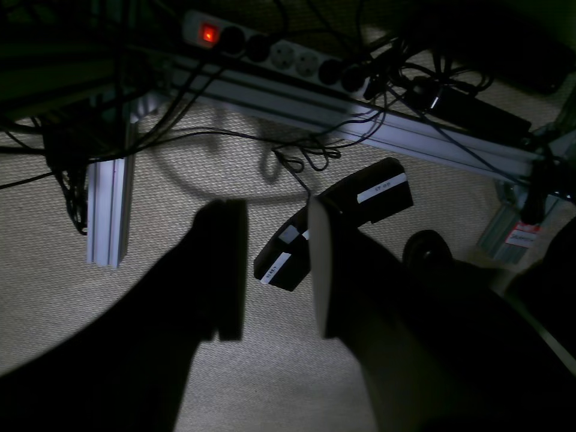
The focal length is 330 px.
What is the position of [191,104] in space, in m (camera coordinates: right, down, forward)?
(-0.170, -0.196, 0.571)

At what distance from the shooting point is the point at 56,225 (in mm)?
652

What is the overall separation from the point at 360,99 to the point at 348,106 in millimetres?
26

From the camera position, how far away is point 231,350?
2.665 feet

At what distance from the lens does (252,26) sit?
1.786ft

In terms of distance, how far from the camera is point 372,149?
25.71 inches

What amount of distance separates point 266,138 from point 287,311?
1.334 ft

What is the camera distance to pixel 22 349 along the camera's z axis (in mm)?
803

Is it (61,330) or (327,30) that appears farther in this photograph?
(61,330)

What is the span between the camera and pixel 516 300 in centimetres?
84.2

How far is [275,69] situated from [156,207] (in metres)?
0.354

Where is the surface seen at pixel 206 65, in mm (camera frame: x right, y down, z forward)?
(-131, -241, 521)

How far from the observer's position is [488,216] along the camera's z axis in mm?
744

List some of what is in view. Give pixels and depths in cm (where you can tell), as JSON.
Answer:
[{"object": "power strip", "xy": [274, 50], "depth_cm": 53.8}, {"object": "black box", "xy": [345, 204]}]

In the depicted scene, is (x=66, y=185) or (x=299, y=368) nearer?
(x=66, y=185)

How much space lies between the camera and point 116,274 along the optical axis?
73.0cm

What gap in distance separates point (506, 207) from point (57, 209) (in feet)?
3.006
